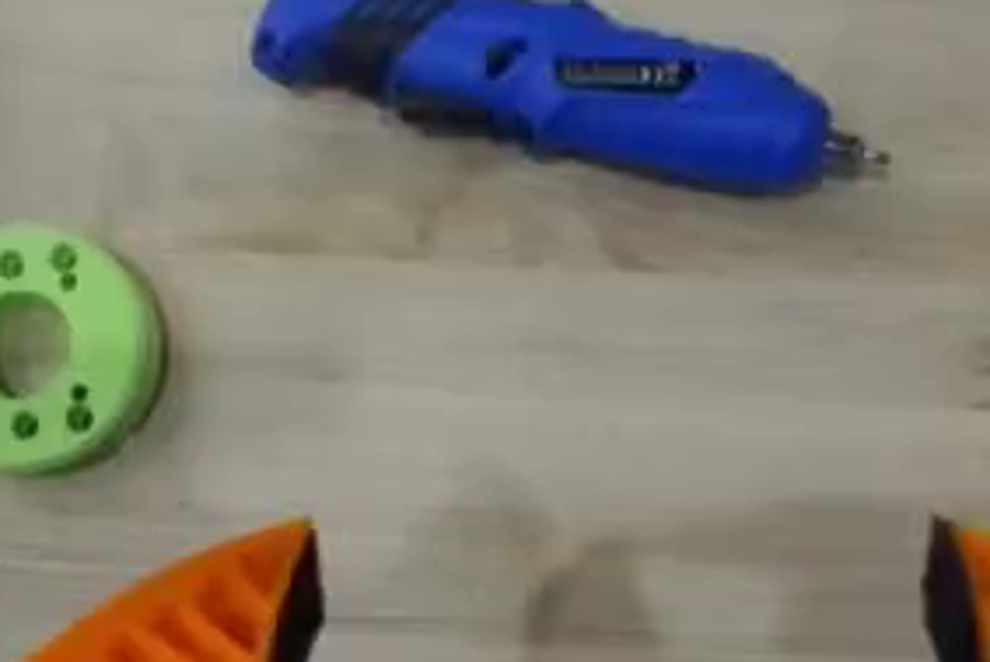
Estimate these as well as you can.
The lime green round disc @ column 43, row 429 lies at a distance from the blue screwdriver @ column 501, row 64 of about 20.5 cm.
Side to side, the width of the blue screwdriver is about 5.1 cm.
The physical length of the blue screwdriver comes to roughly 22.0 cm.
